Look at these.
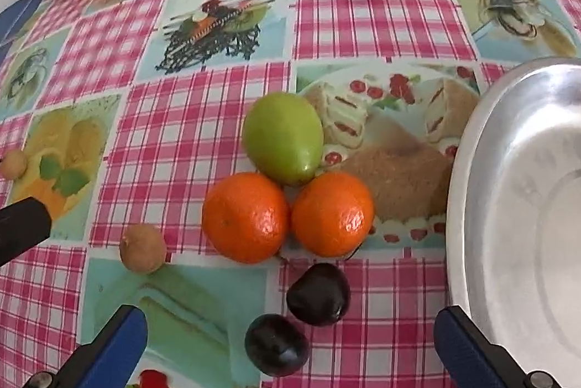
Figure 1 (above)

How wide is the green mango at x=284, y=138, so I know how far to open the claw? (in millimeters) 39 mm
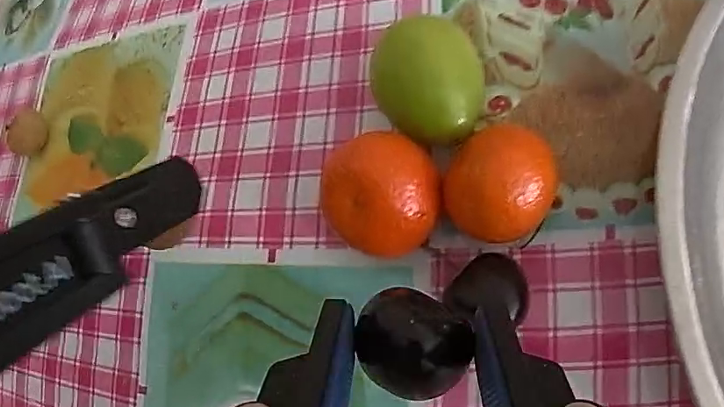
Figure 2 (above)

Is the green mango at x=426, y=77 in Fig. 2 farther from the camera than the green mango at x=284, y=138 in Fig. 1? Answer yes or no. Yes
